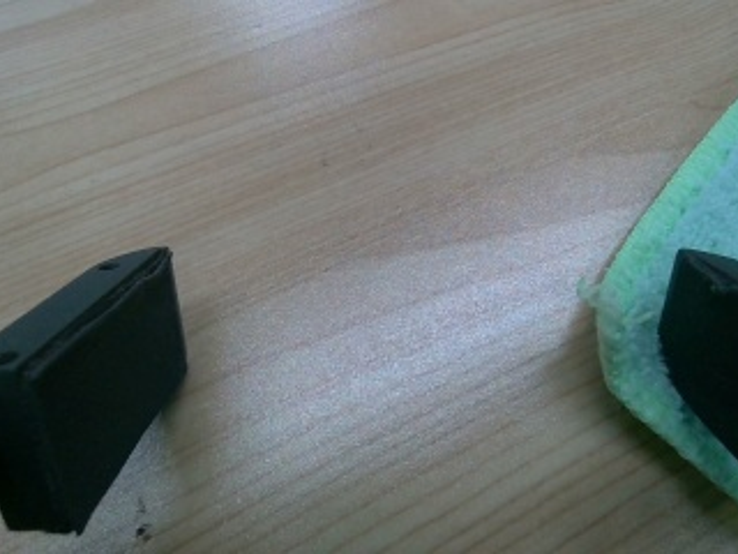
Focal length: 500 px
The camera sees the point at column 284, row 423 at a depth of 3.7 in.
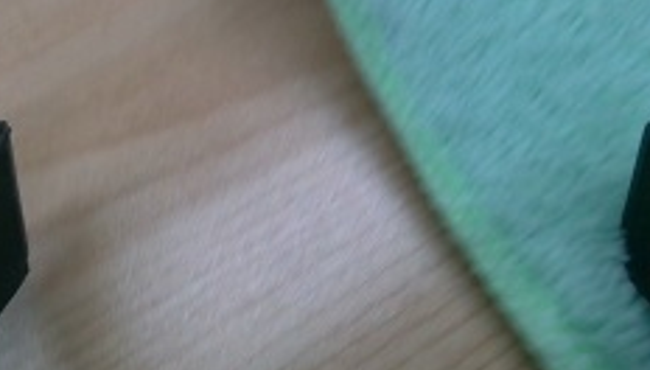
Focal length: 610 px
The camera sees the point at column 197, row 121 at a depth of 4.3 in.
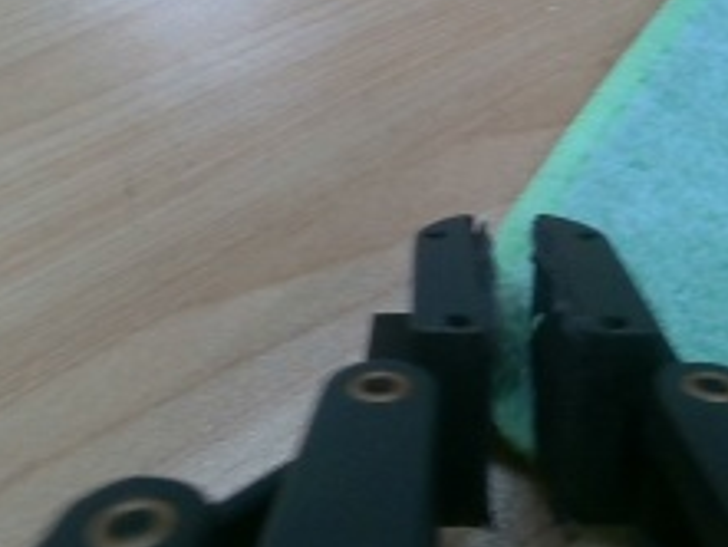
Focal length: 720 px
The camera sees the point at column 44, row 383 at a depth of 4.5 in.
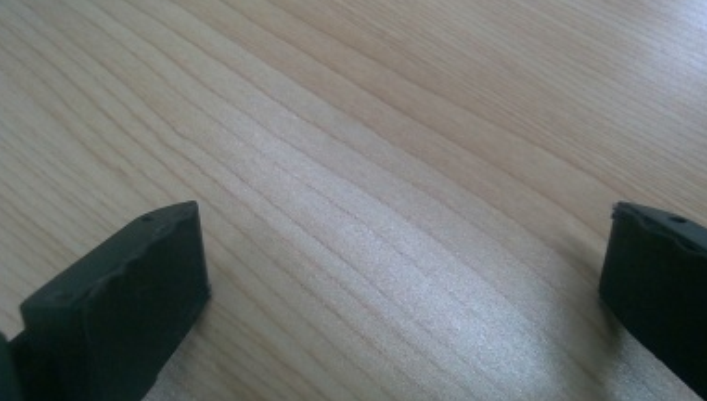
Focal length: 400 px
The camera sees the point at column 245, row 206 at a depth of 4.2 in.
